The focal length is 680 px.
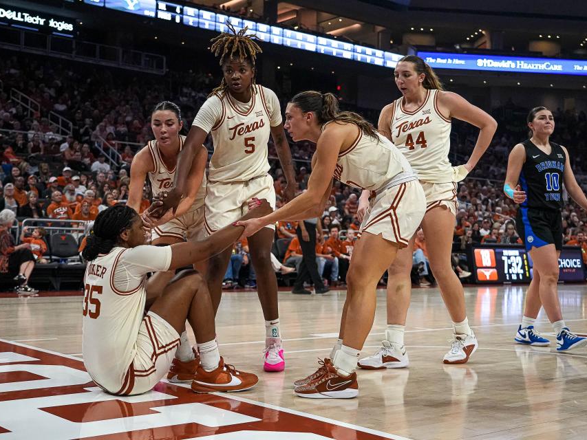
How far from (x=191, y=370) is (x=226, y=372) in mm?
468

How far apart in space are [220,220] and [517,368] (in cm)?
214

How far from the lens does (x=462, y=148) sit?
31.0 meters

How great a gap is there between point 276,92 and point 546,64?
1398 cm

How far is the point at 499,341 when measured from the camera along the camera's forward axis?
19.4ft

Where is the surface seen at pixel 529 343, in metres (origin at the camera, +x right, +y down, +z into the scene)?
(1.94, 1.01, 5.62)

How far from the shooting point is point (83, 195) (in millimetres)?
13094

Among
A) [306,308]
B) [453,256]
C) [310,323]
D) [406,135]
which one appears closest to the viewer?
[406,135]

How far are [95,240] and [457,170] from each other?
2677mm

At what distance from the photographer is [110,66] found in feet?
75.9

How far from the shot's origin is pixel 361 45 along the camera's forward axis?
91.3ft

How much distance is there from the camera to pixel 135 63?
74.7 feet

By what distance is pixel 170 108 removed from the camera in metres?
4.26

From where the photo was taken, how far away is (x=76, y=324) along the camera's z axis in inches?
262

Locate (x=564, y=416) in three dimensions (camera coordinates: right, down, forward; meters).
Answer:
(1.21, 0.88, 3.05)

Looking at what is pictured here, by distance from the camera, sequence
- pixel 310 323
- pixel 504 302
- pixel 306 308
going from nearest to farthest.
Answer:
pixel 310 323 → pixel 306 308 → pixel 504 302

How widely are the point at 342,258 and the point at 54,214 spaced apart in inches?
225

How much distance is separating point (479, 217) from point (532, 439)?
18.3m

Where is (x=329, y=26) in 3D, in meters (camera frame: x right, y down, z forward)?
(1.65, -8.80, 30.95)

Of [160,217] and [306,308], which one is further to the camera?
[306,308]

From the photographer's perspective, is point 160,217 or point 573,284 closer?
point 160,217

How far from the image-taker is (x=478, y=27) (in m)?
32.8

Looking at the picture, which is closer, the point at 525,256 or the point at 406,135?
the point at 406,135
